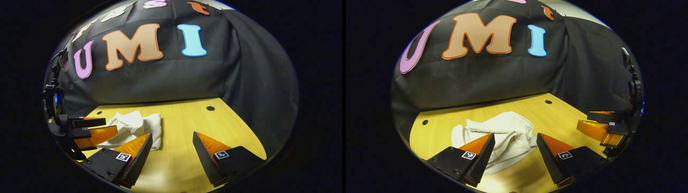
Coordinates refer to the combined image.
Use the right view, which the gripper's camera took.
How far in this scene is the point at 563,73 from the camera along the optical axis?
2.037ft

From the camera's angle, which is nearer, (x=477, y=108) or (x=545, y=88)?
(x=477, y=108)

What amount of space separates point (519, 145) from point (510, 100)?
1.253 feet

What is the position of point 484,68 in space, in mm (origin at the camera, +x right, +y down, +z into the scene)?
(-144, -149, 345)

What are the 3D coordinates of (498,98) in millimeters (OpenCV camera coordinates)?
(-100, 1, 477)

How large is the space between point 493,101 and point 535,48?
0.45 m

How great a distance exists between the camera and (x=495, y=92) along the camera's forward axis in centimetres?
44.1

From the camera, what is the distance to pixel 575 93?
613 mm

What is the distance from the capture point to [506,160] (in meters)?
0.18

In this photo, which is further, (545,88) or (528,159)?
(545,88)

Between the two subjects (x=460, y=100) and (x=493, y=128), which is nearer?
(x=493, y=128)

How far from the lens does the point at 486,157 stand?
8.3cm

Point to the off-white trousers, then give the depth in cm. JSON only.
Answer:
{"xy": [503, 139], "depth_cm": 19.0}

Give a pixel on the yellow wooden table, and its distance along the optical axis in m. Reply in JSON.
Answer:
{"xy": [560, 117], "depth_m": 0.402}

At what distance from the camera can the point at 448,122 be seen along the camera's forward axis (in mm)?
311

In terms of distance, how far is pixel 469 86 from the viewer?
35.3 centimetres

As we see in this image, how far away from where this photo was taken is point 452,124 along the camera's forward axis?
0.991 feet

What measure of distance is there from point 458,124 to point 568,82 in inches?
32.90

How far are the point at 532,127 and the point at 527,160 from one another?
131 mm
